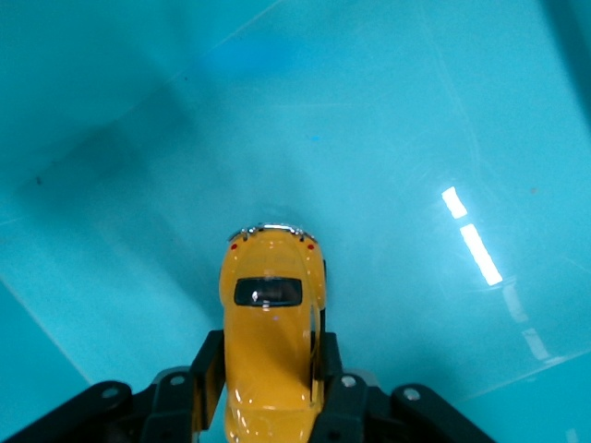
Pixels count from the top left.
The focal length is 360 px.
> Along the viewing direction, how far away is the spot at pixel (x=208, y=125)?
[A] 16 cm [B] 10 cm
[A] 16 cm
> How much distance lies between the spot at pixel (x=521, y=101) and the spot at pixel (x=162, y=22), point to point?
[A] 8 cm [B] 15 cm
[B] 15 cm
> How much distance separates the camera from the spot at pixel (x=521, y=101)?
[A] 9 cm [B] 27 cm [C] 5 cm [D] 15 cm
[D] 15 cm
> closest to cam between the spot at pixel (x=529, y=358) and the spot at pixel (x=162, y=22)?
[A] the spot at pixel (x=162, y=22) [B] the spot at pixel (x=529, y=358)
[A] the spot at pixel (x=162, y=22)
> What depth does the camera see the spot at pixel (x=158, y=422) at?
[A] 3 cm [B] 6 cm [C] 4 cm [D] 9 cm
[D] 9 cm
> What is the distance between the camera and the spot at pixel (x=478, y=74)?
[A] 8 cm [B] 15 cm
[B] 15 cm
